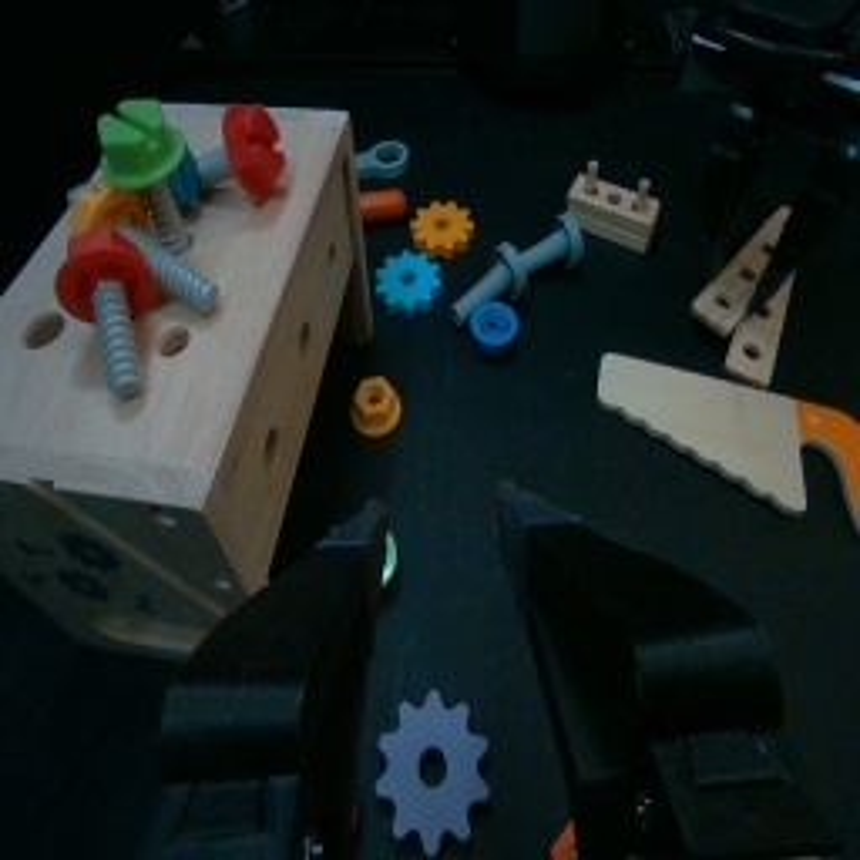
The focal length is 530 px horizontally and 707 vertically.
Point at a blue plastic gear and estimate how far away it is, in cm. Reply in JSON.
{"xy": [408, 283], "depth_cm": 40.7}
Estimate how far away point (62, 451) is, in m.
0.190
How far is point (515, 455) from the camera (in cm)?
32.6
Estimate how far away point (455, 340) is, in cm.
37.4
